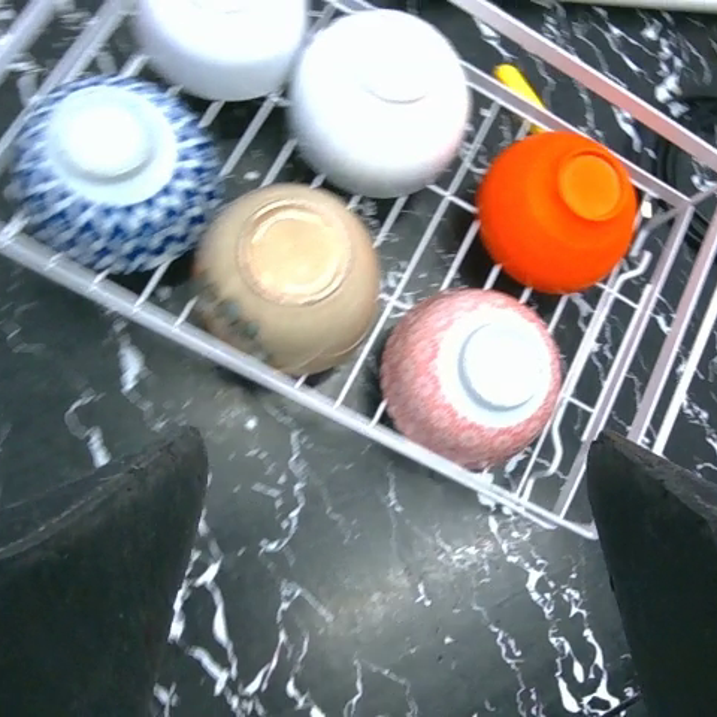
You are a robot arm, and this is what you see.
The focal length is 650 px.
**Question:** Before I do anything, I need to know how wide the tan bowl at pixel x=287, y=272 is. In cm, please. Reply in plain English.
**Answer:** Just about 10.3cm.

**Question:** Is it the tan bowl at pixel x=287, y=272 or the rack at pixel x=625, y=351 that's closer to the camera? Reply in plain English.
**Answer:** The tan bowl.

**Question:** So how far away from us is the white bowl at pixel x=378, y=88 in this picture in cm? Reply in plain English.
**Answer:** That's 36.6cm.

